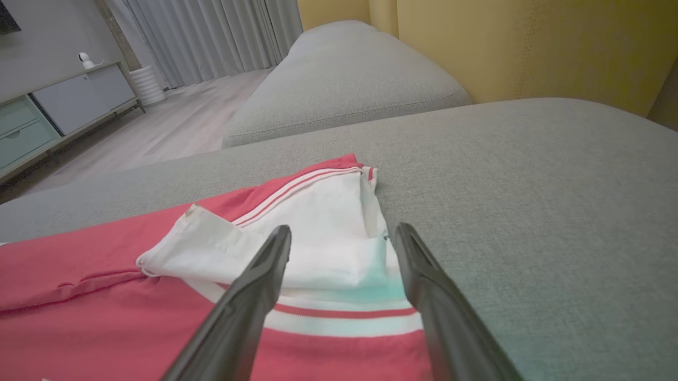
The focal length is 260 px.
Checking: how far is the spot at (481,148) from my camera right now?
24.7 cm
Could you estimate how far the spot at (282,334) is from the camera?
12.8 cm
Quick one: depth of the spot at (395,357)?
11.4 cm
how far is it the spot at (500,234) to the spot at (631,131)
22.4 cm
Camera-to-spot at (500,234) range?
16.6 cm
At what distance from the camera does the spot at (631,131) appear?
24.4 cm
